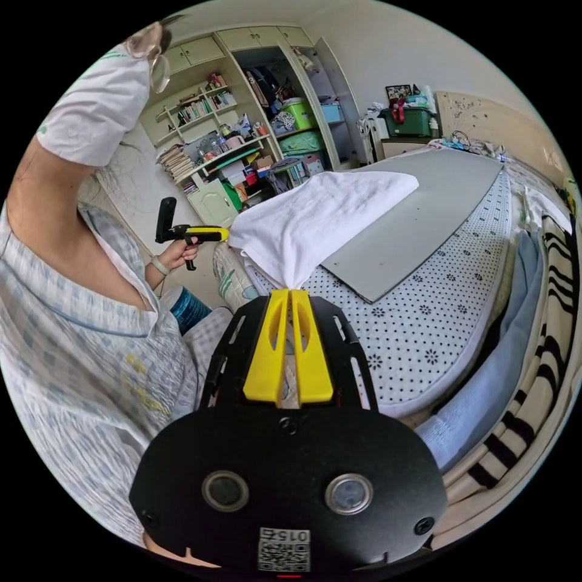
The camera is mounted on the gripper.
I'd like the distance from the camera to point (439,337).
132 mm
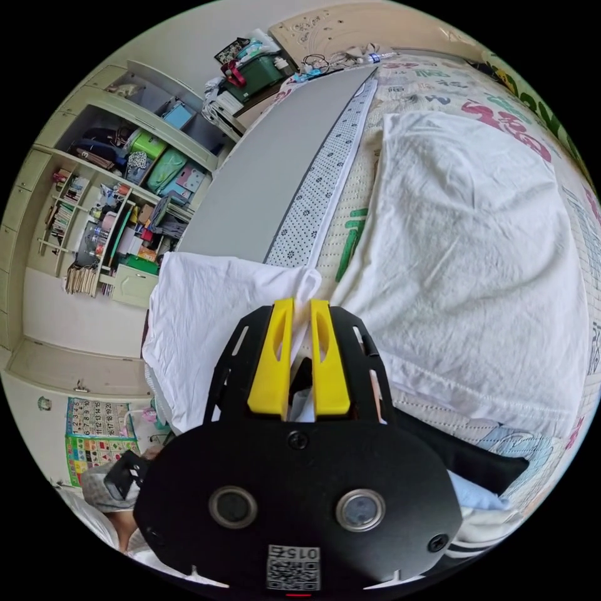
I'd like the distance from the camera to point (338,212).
241 mm
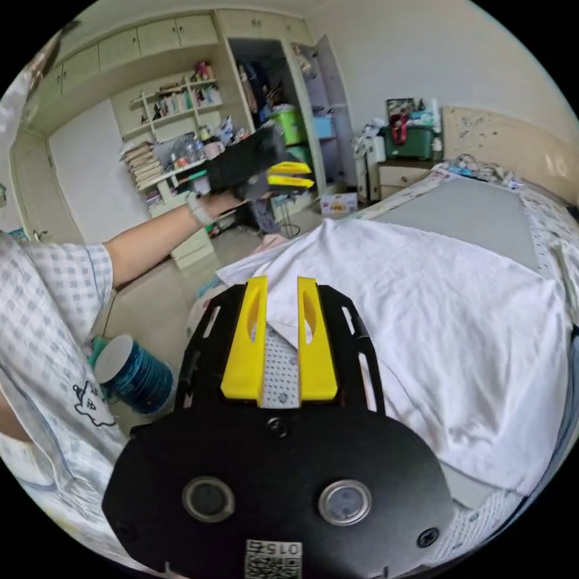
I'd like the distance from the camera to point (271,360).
223 mm
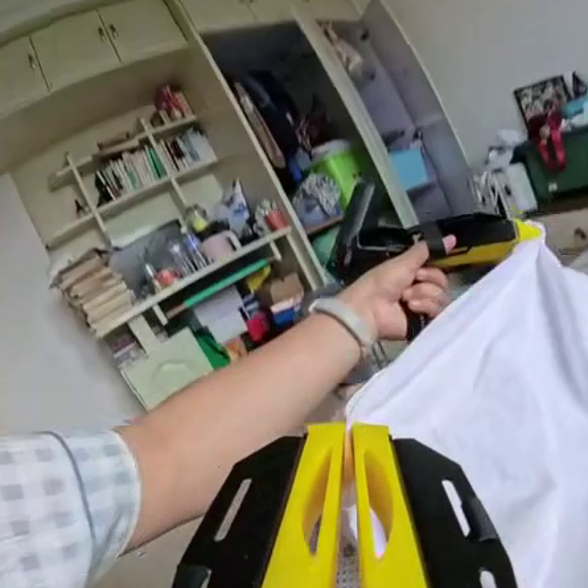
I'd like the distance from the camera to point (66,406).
2306 mm
